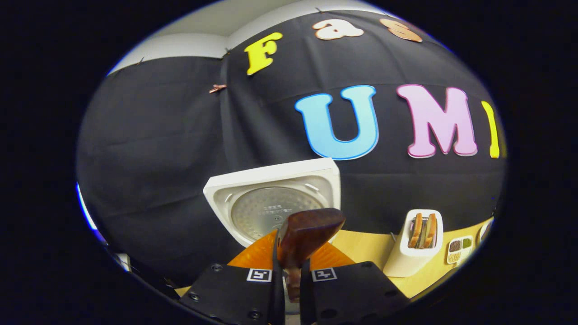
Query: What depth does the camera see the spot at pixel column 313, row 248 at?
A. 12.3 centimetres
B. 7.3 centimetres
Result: B
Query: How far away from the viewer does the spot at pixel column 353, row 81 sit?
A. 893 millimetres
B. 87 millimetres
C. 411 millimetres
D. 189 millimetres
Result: C
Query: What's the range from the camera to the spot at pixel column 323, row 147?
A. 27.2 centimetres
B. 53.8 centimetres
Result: B
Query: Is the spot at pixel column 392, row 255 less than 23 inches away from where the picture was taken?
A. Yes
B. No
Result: A
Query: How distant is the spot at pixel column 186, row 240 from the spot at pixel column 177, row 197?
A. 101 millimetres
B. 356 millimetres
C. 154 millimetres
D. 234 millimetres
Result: B
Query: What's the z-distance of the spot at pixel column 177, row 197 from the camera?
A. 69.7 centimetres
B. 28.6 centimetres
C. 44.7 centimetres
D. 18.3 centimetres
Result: A
